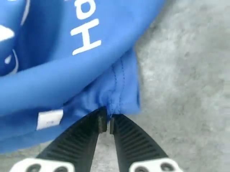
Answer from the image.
Query: Is pixel (32, 33) more remote from the camera than pixel (99, 166)?
a: Yes
b: No
Result: b
Query: From the camera, how far is pixel (101, 114)?
a: 112 millimeters
b: 62 millimeters
Result: a
Query: Straight-line distance, pixel (101, 114) to pixel (32, 33)?
a: 69 millimeters
b: 35 millimeters
c: 136 millimeters
d: 18 millimeters
Result: a
